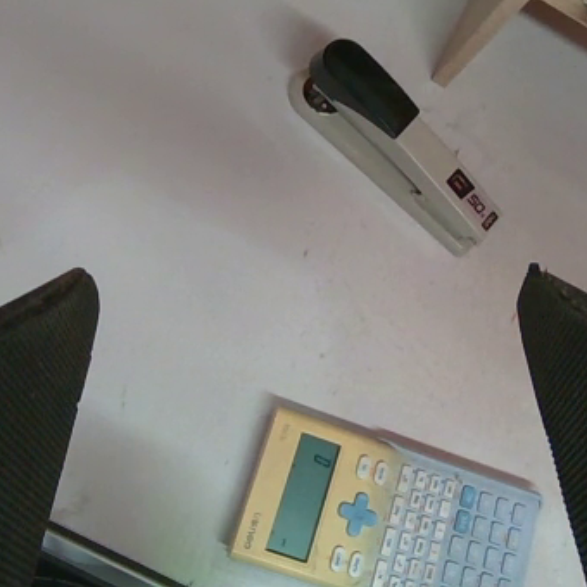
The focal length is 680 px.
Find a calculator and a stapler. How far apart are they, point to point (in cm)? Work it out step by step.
Calculator: pixel (396, 527), depth ~ 35.5 cm
Stapler: pixel (342, 95), depth ~ 38.5 cm
Offset in the image plane ~ 23.3 cm
Depth offset = 38.5 - 35.5 = 3.0 cm
Distance = sqrt(offset in the image plane**2 + depth offset**2) = sqrt(23.3**2 + 3.0**2) = 23.5 cm
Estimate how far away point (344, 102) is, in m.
0.391
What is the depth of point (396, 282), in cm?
41.1
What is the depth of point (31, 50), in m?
0.398
